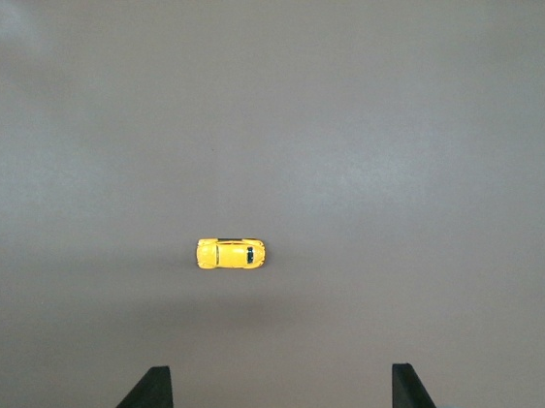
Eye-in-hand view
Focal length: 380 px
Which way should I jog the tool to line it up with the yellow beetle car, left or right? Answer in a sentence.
Compared with the jaws, the yellow beetle car is off to the left.

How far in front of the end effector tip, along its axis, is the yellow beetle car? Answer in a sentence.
The axial distance from the jaws to the yellow beetle car is 40.9 centimetres.

